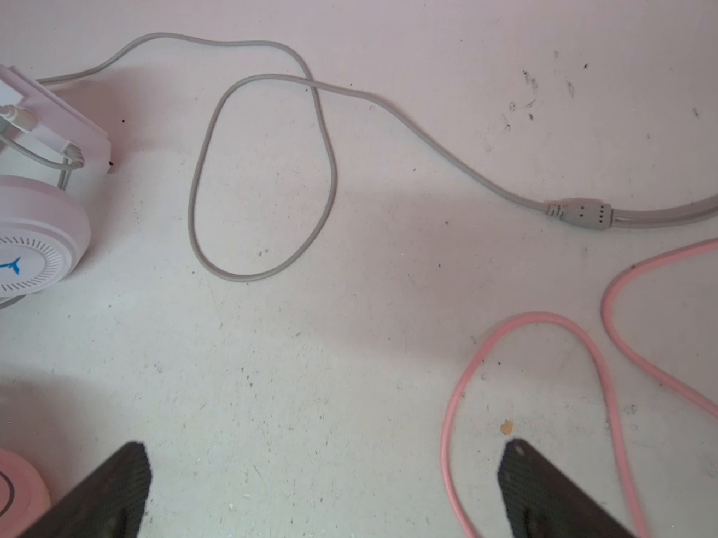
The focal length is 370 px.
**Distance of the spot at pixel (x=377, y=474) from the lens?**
22 centimetres

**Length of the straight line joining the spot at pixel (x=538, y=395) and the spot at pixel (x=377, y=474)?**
10 centimetres

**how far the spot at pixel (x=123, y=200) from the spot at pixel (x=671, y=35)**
43 centimetres

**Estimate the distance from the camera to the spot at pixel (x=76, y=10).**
37 centimetres

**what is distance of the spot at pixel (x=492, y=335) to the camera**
23 centimetres

